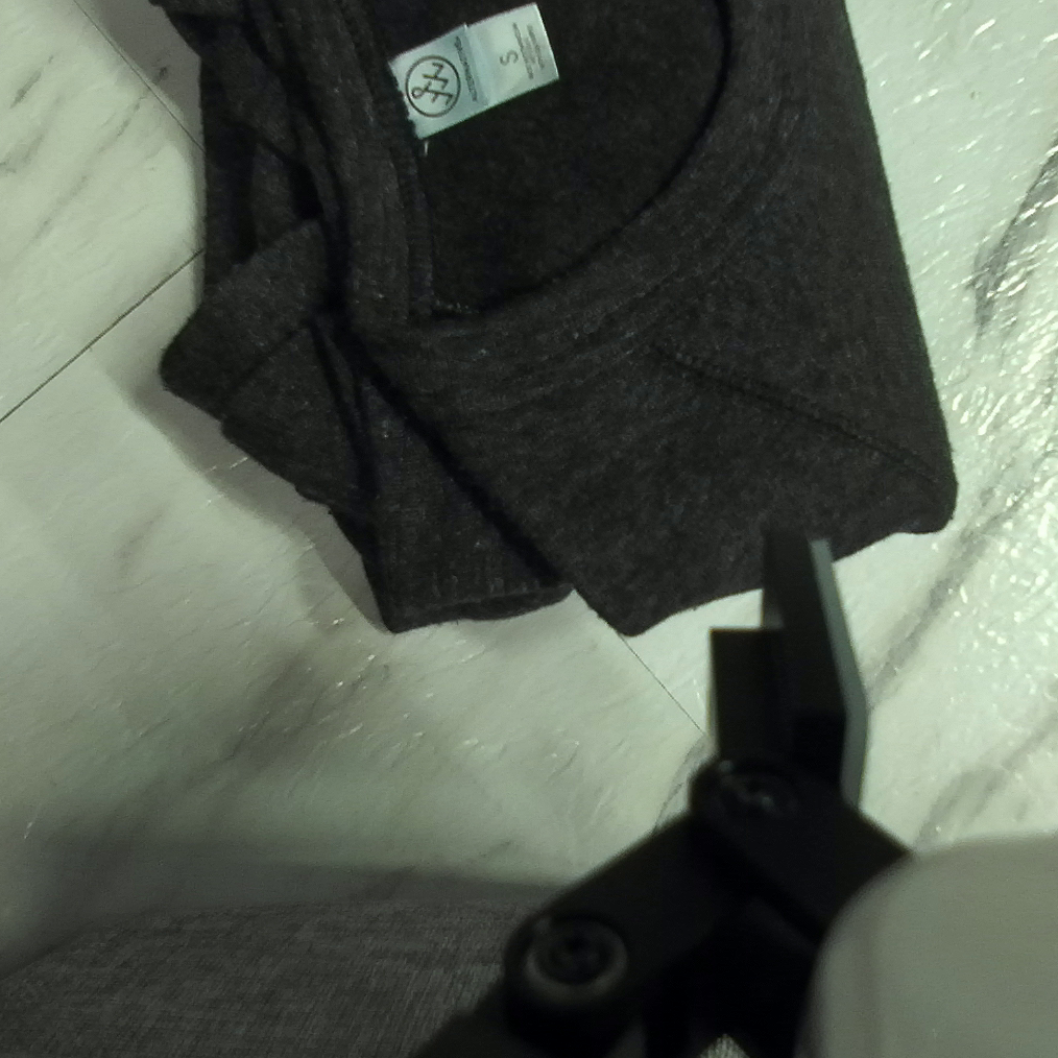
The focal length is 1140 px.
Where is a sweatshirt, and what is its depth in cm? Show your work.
Position in the image: (792, 397)
Opposite edges: (189, 317), (917, 317)
Apparent size = 917 − 189 = 728 px
True size ≈ 18.9 cm
Distance from the camera = focal length × true size / apparent size = 1140 × 18.9 / 728 = 29.6 cm
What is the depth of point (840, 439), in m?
0.284
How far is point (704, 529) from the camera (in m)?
0.275
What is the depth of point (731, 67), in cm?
28.8
